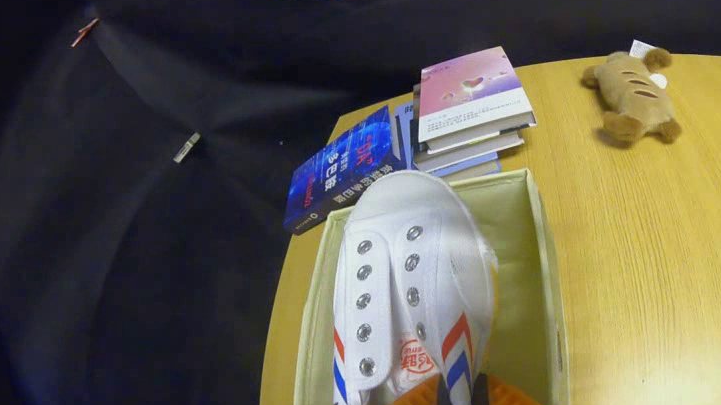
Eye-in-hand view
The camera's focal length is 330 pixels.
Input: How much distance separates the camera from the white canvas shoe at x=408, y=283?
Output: around 140 millimetres
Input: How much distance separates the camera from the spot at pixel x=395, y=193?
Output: around 178 millimetres
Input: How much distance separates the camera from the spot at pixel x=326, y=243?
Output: around 300 millimetres
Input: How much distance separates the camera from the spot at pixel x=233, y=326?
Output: around 765 millimetres
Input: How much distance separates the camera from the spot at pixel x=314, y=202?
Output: around 574 millimetres
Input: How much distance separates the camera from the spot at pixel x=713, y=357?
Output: around 134 millimetres
